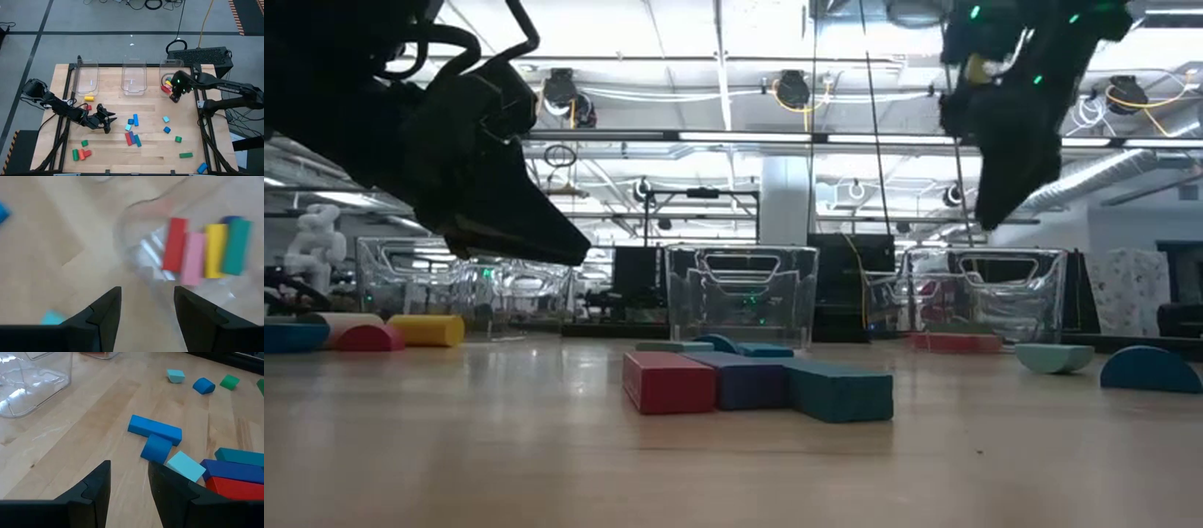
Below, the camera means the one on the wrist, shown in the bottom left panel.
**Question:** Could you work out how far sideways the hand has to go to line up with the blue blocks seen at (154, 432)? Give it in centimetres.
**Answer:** 4.6 cm to the right.

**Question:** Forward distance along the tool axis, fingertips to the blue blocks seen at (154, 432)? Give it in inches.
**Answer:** 4.5 in.

